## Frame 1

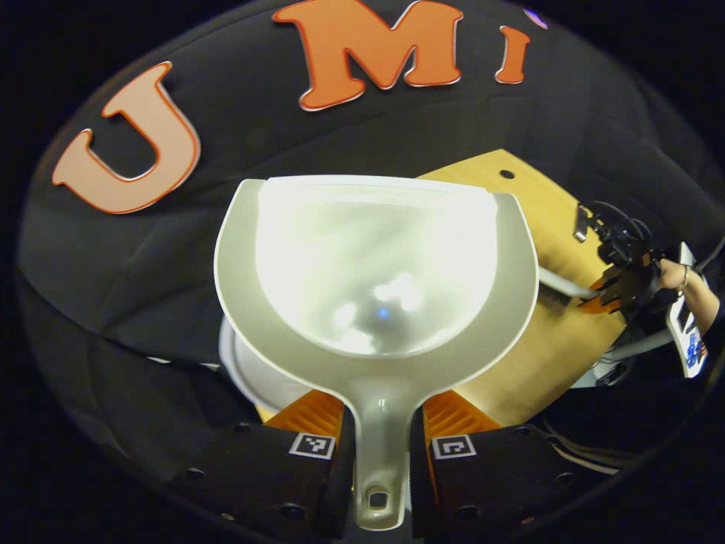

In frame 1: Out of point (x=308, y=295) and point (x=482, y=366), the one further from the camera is point (x=308, y=295).
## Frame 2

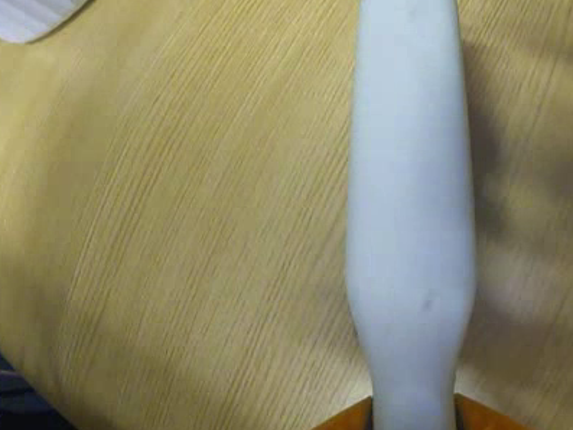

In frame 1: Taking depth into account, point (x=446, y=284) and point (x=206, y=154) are 37.9 cm apart.
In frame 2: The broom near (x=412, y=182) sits 10.4 cm from the camera.
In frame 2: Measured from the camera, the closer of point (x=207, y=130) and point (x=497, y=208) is point (x=497, y=208).
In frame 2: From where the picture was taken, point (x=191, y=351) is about 19.7 cm away.
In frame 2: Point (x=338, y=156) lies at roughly 18.6 cm from the camera.
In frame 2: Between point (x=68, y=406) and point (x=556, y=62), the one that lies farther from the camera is point (x=68, y=406).
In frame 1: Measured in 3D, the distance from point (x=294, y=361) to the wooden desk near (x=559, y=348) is 43.5 cm.
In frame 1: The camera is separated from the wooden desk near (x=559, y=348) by 29.9 cm.
